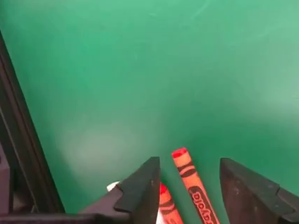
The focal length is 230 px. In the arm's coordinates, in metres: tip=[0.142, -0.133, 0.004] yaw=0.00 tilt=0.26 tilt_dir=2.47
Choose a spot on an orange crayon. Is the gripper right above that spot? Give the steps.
Orange crayon: pixel (194, 197)
Spot straight below the gripper: (192, 163)
Error right in the image ≈ 0.002 m
Error up in the image ≈ -0.017 m
Image right, in the arm's axes = (cos(yaw), sin(yaw)) = (cos(0.00), sin(0.00)) = (1.000, 0.000)
Image up, in the arm's axes = (-sin(yaw), cos(yaw)) = (0.000, 1.000)
Move = error right × image right + error up × image up = 0.002 × (1.000, 0.000) + (-0.017) × (0.000, 1.000) = (0.002, -0.017) m
New position = tip + move = (0.142, -0.133) + (0.002, -0.017) = (0.144, -0.150) m
Length of the move = √(0.002² + (-0.017)²) = 0.017 m
Lined up (within 0.02 m)? 0.017 < 0.02, so yes
